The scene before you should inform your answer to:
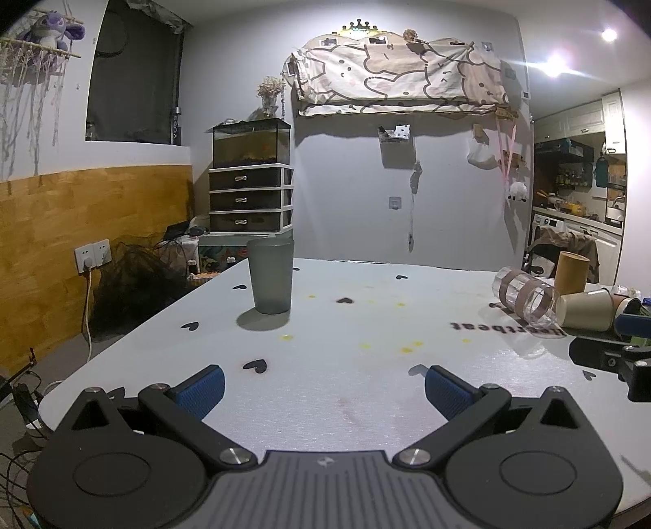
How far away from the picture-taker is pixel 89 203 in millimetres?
791

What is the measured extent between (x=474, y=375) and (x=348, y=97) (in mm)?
1243

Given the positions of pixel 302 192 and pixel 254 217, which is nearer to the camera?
pixel 254 217

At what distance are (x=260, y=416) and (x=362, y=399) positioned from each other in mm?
101

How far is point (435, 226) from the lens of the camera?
1286mm

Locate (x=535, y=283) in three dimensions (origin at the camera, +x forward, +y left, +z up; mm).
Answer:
(420, -352, 23)

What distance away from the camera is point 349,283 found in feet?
2.063

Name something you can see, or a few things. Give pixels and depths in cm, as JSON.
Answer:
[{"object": "grey frosted cup", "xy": [271, 275], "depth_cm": 45.5}, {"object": "white table", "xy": [349, 390], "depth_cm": 30.6}]

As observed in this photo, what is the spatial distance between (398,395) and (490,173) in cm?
126.3

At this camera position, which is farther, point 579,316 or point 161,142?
point 161,142

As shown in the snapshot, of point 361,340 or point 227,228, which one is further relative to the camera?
point 227,228

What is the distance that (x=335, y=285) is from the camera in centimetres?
61.3

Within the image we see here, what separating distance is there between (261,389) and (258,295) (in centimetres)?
19.8

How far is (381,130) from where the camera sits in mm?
1157

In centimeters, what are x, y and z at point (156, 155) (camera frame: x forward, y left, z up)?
(111.1, 76.2, 64.2)

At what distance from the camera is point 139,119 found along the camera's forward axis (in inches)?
39.98

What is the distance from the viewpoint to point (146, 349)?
364 millimetres

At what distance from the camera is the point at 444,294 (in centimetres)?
57.4
